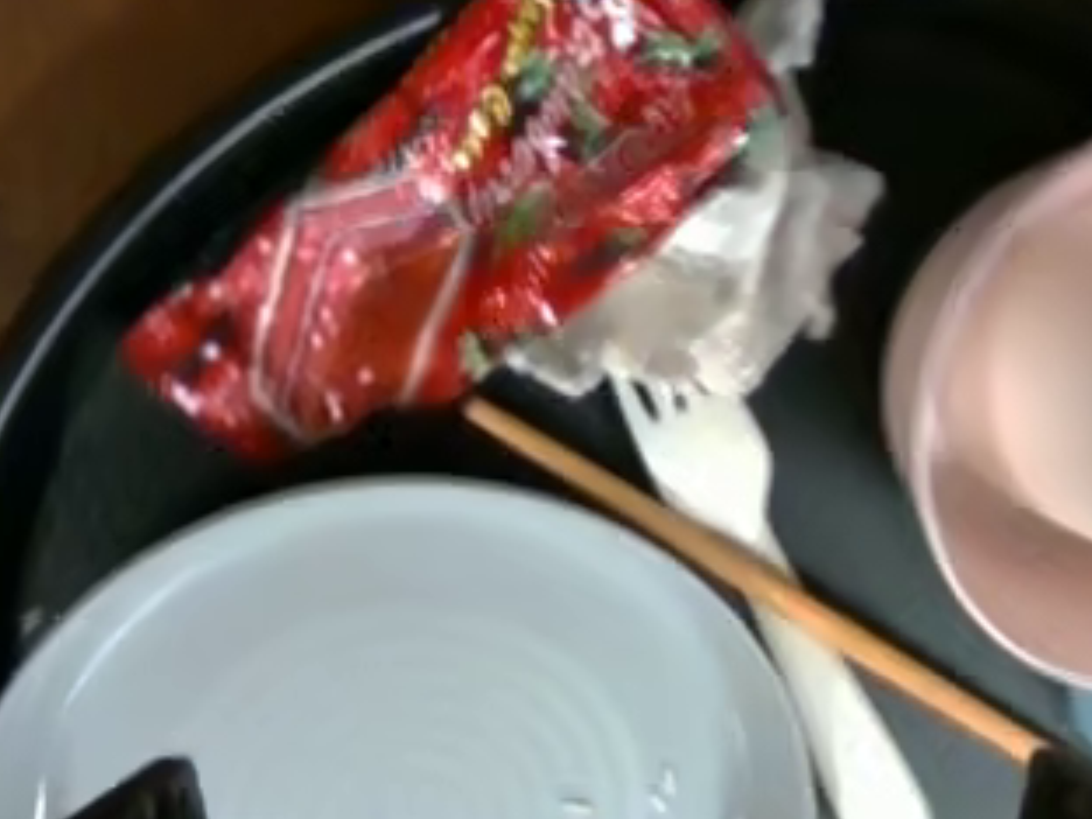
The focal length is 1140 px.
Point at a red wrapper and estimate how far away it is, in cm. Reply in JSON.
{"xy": [530, 162], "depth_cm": 21.8}
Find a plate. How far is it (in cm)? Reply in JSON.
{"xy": [467, 705], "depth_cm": 26.5}
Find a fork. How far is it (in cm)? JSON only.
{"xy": [701, 442], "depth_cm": 25.2}
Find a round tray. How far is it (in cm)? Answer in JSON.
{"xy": [981, 64], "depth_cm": 25.1}
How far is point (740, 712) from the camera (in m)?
0.27
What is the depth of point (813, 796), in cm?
27.5
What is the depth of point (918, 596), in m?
0.28
